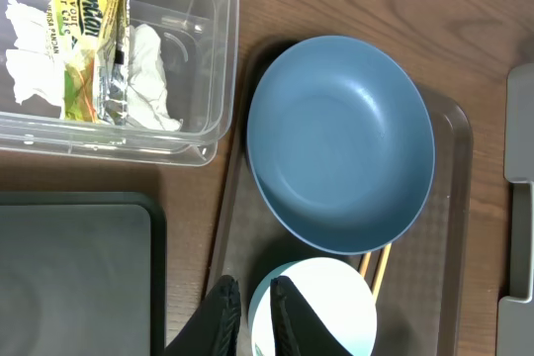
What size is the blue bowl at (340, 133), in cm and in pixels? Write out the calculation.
Actual span ≈ 20.1 cm
Edge pixels: (341, 37), (341, 253)
Span in the image = 253 − 37 = 216 px
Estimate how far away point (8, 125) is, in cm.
16.4
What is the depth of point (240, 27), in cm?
32.0
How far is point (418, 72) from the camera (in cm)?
39.5
